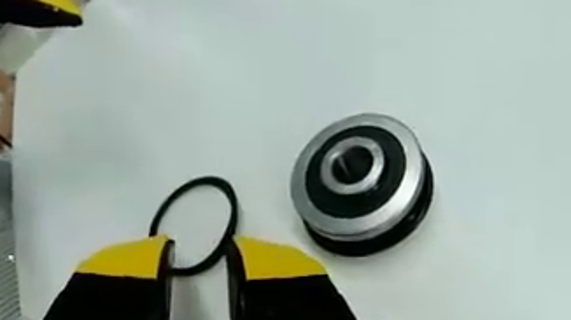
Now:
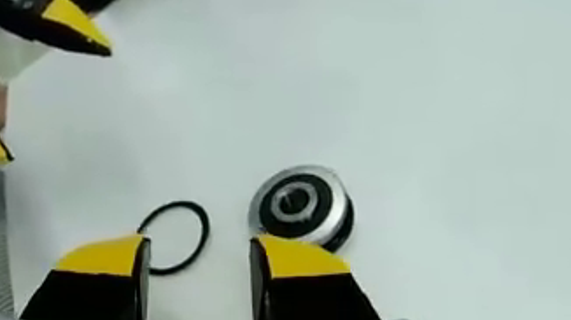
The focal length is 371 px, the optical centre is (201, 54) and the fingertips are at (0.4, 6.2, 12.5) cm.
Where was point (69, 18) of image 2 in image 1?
out of view
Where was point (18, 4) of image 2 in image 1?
out of view
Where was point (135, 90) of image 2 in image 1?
[142, 65]
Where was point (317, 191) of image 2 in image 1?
[383, 149]
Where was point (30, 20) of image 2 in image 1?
out of view
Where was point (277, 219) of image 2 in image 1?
[331, 191]
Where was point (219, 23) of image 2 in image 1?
out of view
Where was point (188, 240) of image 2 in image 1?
[216, 228]
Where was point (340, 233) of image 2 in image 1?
[418, 204]
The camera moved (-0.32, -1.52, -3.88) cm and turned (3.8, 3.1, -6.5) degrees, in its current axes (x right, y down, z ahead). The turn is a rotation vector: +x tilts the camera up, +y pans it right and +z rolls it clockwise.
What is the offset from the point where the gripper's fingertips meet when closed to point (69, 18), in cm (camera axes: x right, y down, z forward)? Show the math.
Same point in image 1: out of view, so can't triangulate
Depth by eye ~ 20.8 cm
Right of the camera ~ -7.8 cm
Down from the camera ~ -2.1 cm
Offset = (right, down, depth) - fingertips = (-7.8, -2.1, 20.8) - (0.4, 6.2, 12.5) = (-8.2, -8.3, 8.3) cm
Between the fingers? no
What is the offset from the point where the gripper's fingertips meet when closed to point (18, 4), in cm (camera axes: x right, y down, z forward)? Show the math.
Same point in image 1: out of view, so can't triangulate
Depth by eye ~ 20.6 cm
Right of the camera ~ -11.2 cm
Down from the camera ~ -3.1 cm
Offset = (right, down, depth) - fingertips = (-11.2, -3.1, 20.6) - (0.4, 6.2, 12.5) = (-11.6, -9.3, 8.1) cm
Between the fingers? no
